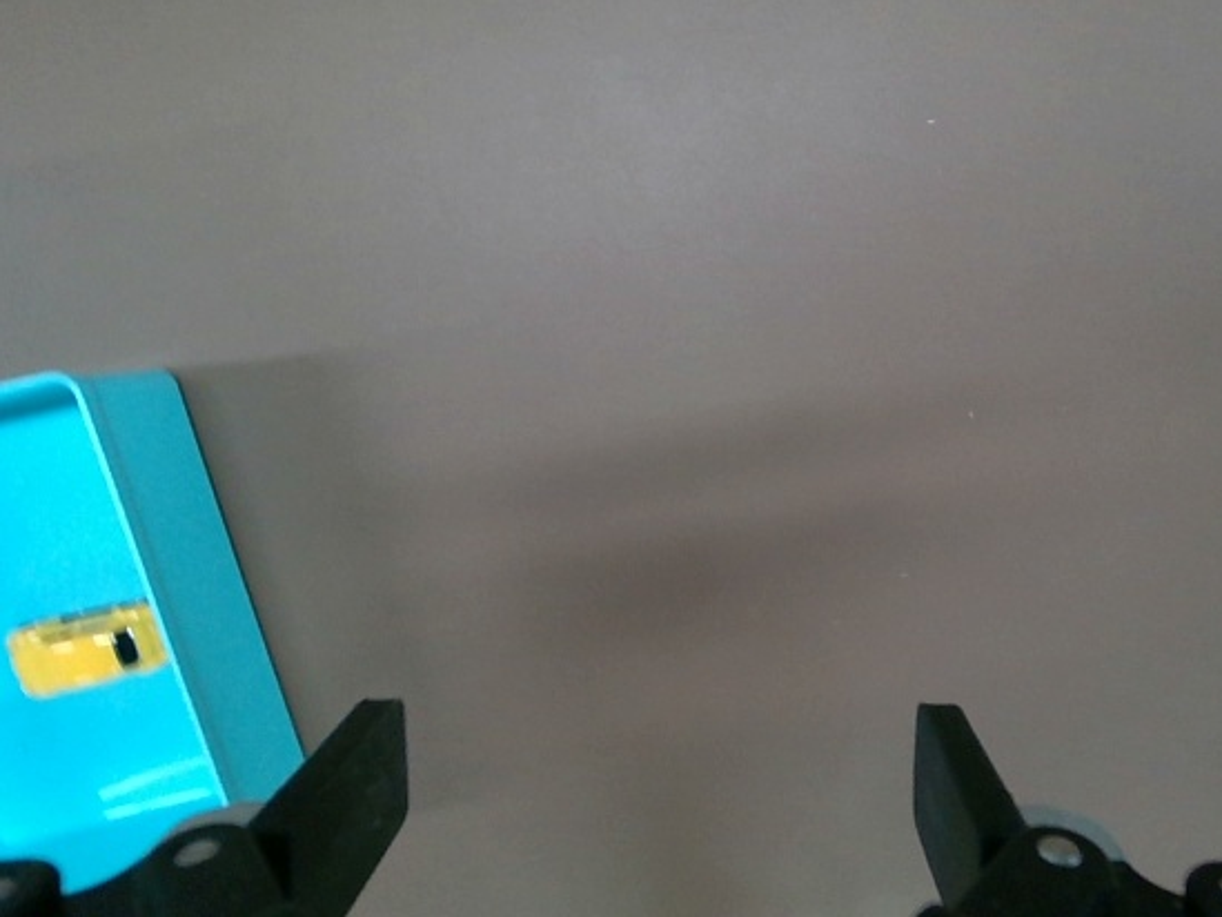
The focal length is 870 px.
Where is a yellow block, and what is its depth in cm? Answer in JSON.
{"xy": [85, 651], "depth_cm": 55.3}
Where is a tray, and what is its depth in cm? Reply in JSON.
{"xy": [212, 584], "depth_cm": 54.5}
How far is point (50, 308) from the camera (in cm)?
55.1
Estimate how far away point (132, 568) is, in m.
0.581
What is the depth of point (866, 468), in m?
0.589
